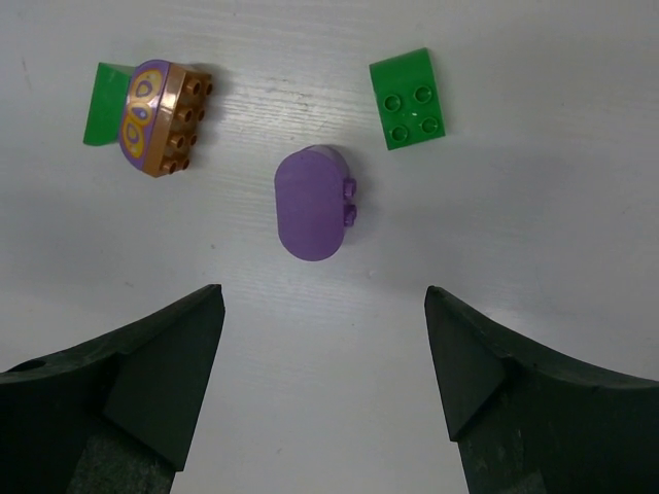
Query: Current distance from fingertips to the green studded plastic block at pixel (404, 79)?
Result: The green studded plastic block at pixel (404, 79) sits 0.127 m from the gripper's fingertips.
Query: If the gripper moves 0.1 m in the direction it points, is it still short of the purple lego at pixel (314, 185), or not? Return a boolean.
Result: False
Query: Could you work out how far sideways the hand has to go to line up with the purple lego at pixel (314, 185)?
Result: The left/right displacement of the purple lego at pixel (314, 185) relative to the tool tip is 0.008 m left.
